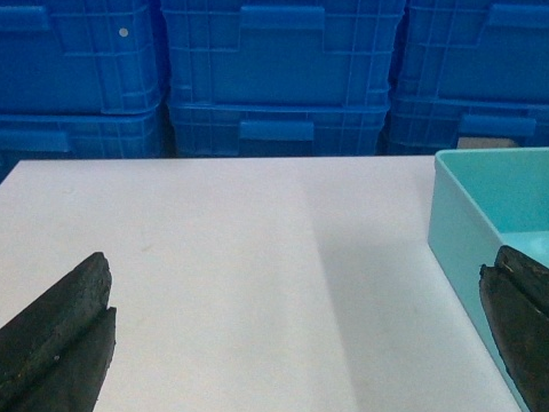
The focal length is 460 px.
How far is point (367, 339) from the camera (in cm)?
36.7
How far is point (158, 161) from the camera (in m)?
0.600
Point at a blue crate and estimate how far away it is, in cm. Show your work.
Pixel: (295, 45)
Endpoints: (167, 24), (395, 26)
Size in the image = √((395 − 167)² + (26 − 24)²) = 228 px
True size ≈ 28.4 cm
Depth = focal length × true size / size in the image = 460 × 28.4 / 228 = 57.3 cm
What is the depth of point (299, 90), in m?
0.617
